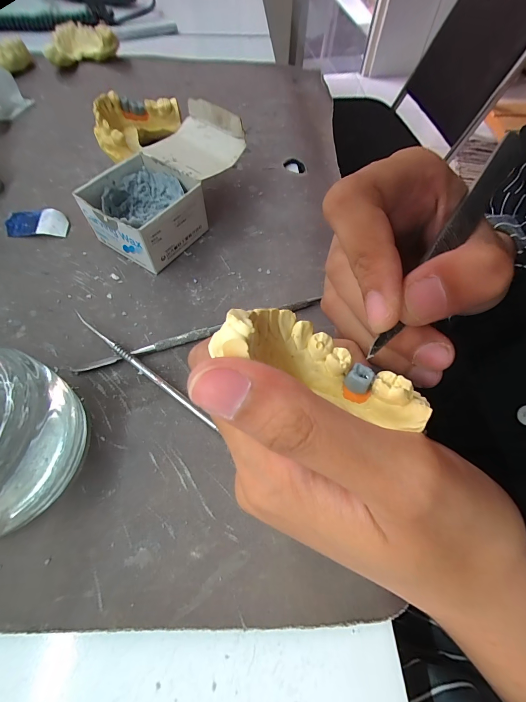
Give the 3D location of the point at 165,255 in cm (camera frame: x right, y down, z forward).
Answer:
(-6.2, -6.0, 19.3)

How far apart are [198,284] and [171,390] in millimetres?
74

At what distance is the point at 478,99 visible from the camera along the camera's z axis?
72.8 centimetres

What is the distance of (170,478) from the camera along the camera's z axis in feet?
0.461

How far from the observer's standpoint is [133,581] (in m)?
0.120

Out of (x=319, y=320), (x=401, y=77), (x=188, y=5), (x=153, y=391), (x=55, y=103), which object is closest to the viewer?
(x=153, y=391)

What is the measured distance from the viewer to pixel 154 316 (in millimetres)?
182

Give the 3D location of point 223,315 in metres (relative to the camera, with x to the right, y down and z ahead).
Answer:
(-0.024, -0.022, 0.185)

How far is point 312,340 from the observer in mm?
94

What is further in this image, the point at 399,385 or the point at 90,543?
the point at 90,543

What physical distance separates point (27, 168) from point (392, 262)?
29.2cm

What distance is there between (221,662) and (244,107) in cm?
39.3

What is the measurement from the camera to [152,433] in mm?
150

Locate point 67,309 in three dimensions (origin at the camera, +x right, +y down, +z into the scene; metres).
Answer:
(-0.116, -0.025, 0.181)

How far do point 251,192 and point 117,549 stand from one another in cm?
24.1

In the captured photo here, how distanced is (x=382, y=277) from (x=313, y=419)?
0.162ft

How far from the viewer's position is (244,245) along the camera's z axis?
21.2 centimetres

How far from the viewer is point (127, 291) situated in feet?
0.620

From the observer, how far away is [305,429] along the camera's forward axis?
0.070 meters

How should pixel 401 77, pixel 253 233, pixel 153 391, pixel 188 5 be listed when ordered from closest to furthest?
pixel 153 391 → pixel 253 233 → pixel 188 5 → pixel 401 77

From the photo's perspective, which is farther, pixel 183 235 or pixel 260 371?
pixel 183 235

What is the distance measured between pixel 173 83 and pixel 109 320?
0.288 meters
